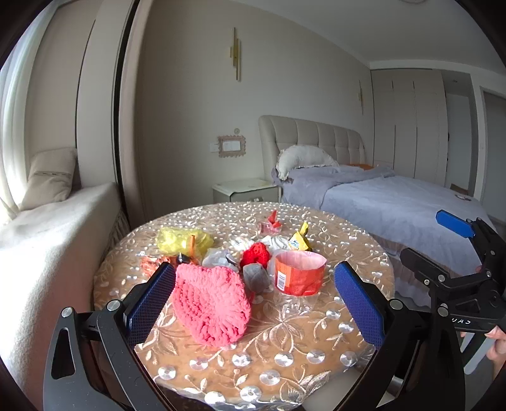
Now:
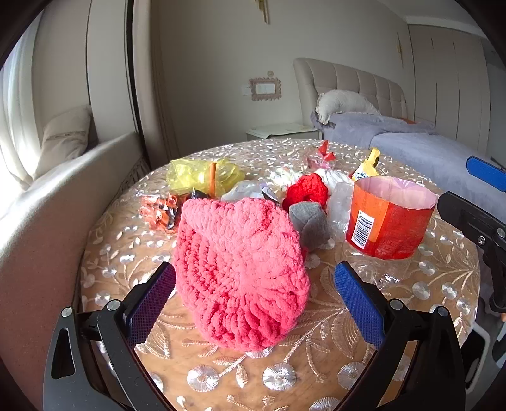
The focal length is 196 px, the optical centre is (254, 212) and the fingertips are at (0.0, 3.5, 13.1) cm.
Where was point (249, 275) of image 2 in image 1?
[221, 305]
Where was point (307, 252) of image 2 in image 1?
[254, 294]
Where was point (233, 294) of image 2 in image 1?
[212, 317]
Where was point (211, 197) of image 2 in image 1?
[192, 259]
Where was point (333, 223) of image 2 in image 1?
[270, 276]
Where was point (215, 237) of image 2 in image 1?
[202, 286]
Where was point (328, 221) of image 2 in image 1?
[267, 275]
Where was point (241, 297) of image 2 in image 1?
[216, 318]
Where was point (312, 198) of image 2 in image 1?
[259, 259]
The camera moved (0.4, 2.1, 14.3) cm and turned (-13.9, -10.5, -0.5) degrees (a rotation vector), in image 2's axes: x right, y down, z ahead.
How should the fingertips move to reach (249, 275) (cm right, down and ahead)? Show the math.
Match in image 1: (221, 305)
Lens distortion: too large to triangulate
Estimated depth ≈ 13.6 cm
Right of the camera ≈ -0.3 cm
Down from the camera ≈ 4.6 cm
From the fingertips = (right, down, depth) - fingertips = (-0.3, 4.6, 13.6) - (0.0, 3.5, 13.1) = (-0.3, 1.1, 0.5) cm
Between the fingers? maybe
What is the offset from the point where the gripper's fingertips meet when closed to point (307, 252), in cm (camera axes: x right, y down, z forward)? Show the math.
Match in image 1: (254, 294)
Lens distortion: too large to triangulate
Estimated depth ≈ 20.3 cm
Right of the camera ≈ 5.8 cm
Down from the camera ≈ 4.3 cm
From the fingertips = (right, down, depth) - fingertips = (5.8, 4.3, 20.3) - (0.0, 3.5, 13.1) = (5.8, 0.8, 7.2) cm
Between the fingers? no
